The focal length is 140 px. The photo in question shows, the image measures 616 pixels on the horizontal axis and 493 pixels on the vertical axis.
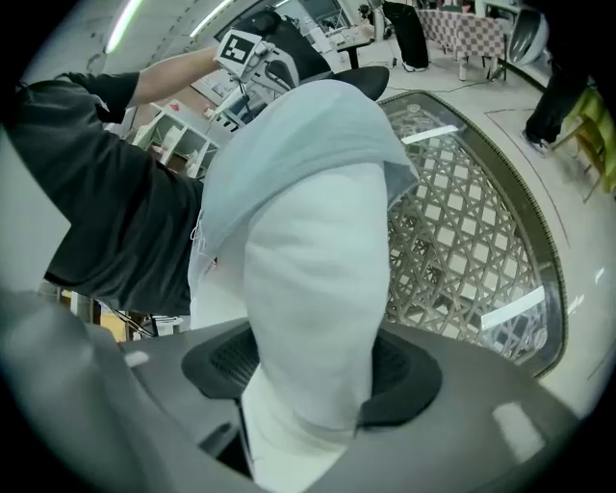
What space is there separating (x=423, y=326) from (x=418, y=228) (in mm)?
140

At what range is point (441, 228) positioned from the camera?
16.3 cm

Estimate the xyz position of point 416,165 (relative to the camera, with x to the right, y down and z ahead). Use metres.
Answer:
(0.190, -0.141, 0.198)

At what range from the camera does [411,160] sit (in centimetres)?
20.4

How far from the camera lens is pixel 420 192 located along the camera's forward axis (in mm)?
188

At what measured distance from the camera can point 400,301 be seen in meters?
0.18

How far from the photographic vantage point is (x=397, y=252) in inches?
7.68

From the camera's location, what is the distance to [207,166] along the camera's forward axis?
2047mm

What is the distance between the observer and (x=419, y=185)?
7.49 inches

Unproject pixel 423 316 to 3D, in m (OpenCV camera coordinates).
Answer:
(0.158, 0.096, 0.155)

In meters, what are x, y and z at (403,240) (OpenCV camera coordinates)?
(0.144, -0.009, 0.193)

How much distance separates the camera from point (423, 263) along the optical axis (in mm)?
171

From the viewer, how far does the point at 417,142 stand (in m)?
0.20
